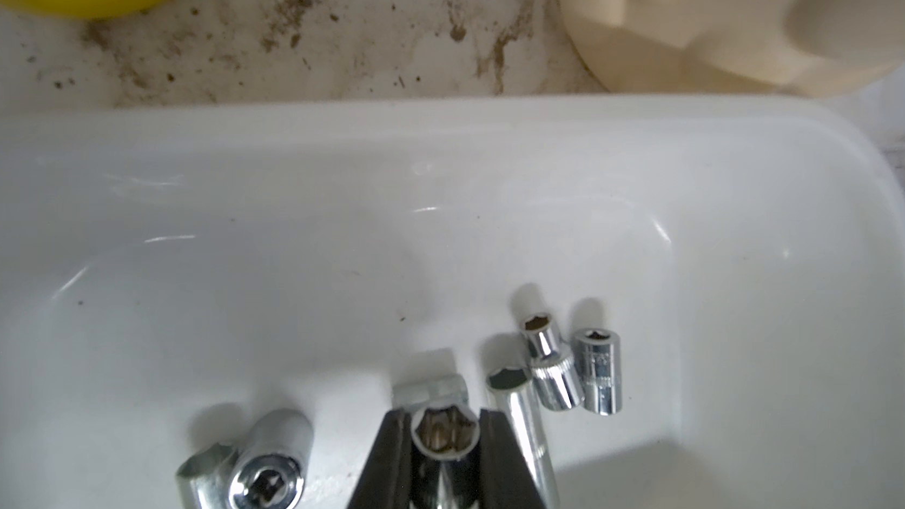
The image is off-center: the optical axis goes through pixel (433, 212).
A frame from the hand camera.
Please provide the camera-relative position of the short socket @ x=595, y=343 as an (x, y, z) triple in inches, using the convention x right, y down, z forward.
2.2, 1.6, 5.2

